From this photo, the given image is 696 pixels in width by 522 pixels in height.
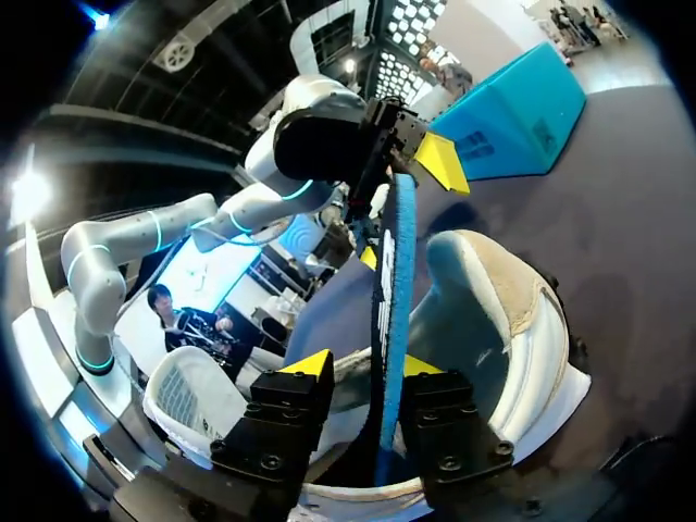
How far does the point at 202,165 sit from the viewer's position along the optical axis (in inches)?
175.62

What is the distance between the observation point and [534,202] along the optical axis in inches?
8.48

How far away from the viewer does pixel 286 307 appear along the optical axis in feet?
12.563

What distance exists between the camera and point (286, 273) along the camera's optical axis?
4.317 m

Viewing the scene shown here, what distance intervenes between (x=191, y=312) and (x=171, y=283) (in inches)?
18.57

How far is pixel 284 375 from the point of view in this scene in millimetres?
86

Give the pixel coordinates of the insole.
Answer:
[397, 272]

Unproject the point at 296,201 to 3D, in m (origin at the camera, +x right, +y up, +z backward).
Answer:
(-0.120, 0.118, -0.386)

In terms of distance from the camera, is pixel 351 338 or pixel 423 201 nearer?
pixel 351 338

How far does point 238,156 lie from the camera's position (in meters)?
5.365

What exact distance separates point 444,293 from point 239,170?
7162 mm

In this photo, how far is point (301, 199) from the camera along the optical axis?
1.248 ft

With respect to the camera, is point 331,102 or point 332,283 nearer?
point 331,102

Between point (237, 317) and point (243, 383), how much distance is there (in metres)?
1.697

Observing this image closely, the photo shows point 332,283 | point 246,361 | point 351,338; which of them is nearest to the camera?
point 351,338

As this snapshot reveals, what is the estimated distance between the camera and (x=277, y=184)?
13.11 inches

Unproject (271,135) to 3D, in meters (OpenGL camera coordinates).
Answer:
(-0.135, 0.194, -0.276)

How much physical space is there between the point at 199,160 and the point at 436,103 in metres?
6.687
